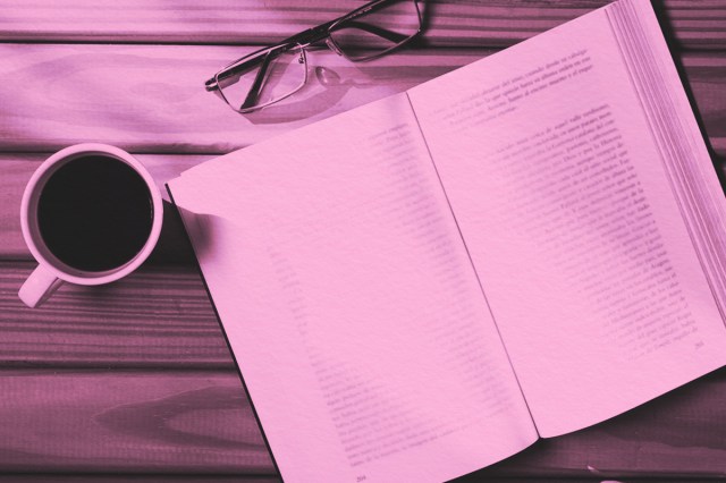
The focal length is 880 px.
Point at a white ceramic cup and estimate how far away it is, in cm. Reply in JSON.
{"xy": [42, 252], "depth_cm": 47.1}
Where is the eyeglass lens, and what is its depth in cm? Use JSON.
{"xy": [264, 79], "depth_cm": 54.0}
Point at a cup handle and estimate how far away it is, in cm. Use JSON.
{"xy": [39, 287], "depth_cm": 47.8}
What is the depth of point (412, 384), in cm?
52.8
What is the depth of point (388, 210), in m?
0.53
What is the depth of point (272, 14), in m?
0.54
